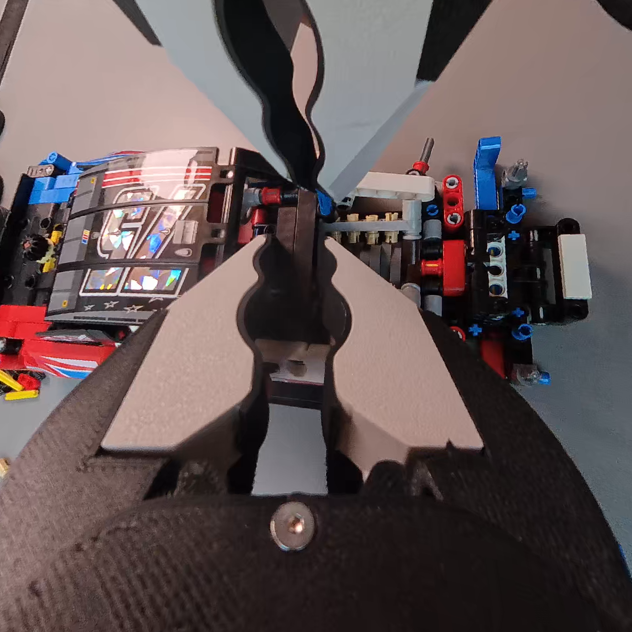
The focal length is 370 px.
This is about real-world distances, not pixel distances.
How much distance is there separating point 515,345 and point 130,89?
0.30 meters

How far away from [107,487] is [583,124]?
0.22 meters

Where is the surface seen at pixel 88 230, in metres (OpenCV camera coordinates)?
(-0.098, -0.038, 0.149)

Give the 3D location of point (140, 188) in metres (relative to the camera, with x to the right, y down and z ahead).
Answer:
(-0.073, -0.054, 0.144)

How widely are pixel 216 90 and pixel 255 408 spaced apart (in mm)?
76

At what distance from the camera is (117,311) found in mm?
136

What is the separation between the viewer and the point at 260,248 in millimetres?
119

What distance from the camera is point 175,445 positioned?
0.215 feet

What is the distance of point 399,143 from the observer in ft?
0.62

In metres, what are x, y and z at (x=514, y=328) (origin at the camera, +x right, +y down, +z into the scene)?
(0.074, 0.003, 0.143)

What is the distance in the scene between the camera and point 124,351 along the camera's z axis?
0.268ft

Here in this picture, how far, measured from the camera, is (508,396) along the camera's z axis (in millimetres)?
77

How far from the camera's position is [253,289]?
0.334ft

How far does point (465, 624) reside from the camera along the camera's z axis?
47mm

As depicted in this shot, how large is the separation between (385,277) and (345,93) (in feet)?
0.28

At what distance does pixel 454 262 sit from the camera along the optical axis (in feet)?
0.48

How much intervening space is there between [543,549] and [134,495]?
60 millimetres
